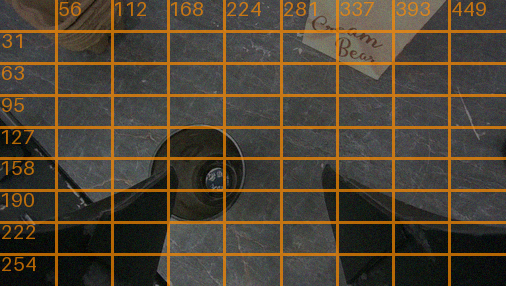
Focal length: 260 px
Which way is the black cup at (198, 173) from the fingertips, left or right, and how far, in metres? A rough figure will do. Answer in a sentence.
The side offset from the fingertips to the black cup at (198, 173) works out to 0.06 m to the left.
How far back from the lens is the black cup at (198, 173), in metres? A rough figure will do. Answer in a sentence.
The camera is separated from the black cup at (198, 173) by 0.30 m.
